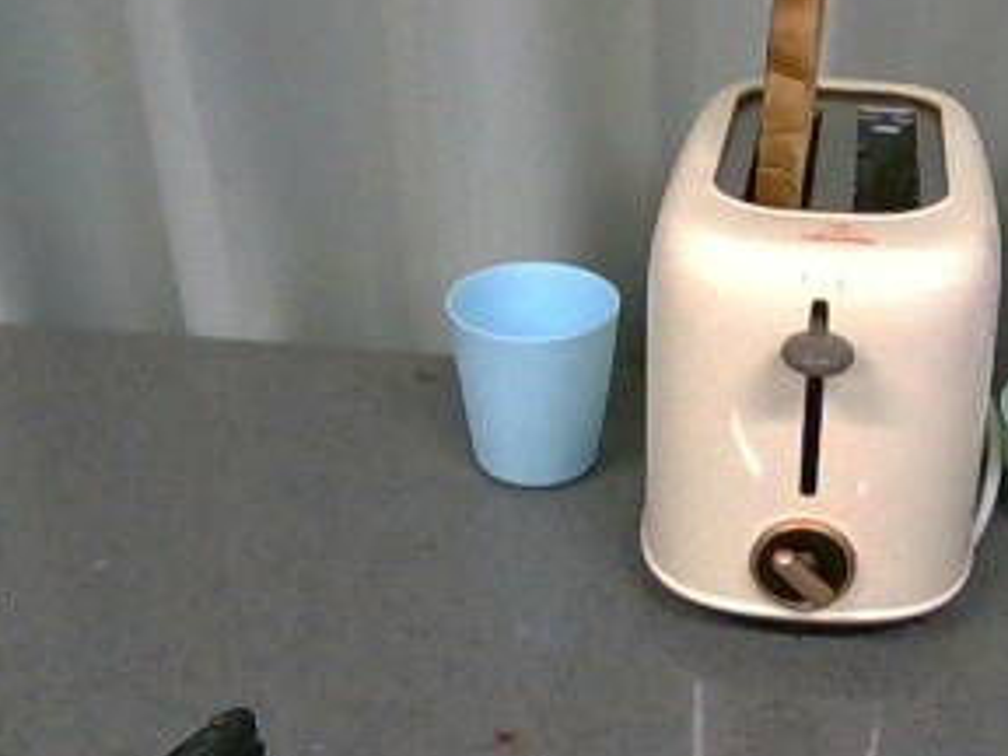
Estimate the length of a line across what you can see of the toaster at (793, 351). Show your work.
True span ~ 12.2 cm
Edges: (650, 347), (993, 357)
Span in pixels = sqrt((993 - 650)**2 + (357 - 347)**2) = 343 px
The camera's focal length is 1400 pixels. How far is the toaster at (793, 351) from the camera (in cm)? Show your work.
Depth = focal length * true span / span in pixels = 1400 * 12.2 / 343 = 49.8 cm
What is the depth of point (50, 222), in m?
0.76
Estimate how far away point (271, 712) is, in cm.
50.9
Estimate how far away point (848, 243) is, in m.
0.47
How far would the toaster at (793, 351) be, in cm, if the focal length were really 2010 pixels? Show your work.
Depth = focal length * true span / span in pixels = 2010 * 12.2 / 343 = 71.5 cm
